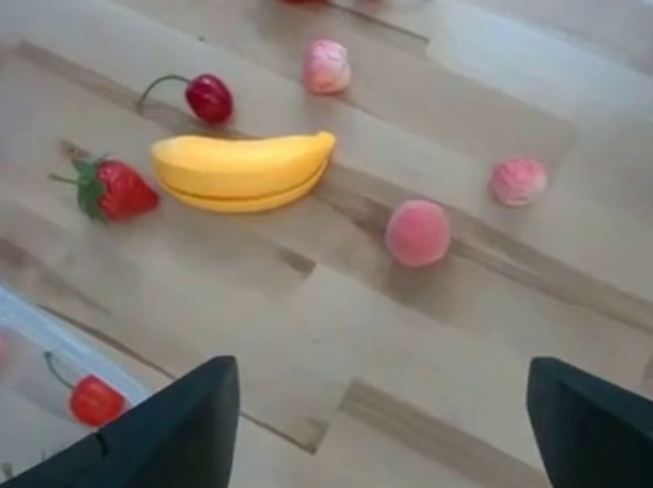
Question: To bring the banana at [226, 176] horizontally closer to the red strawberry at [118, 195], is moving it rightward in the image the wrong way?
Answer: yes

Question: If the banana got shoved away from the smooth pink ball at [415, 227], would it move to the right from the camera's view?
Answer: no

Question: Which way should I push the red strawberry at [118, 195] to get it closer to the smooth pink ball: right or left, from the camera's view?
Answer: right

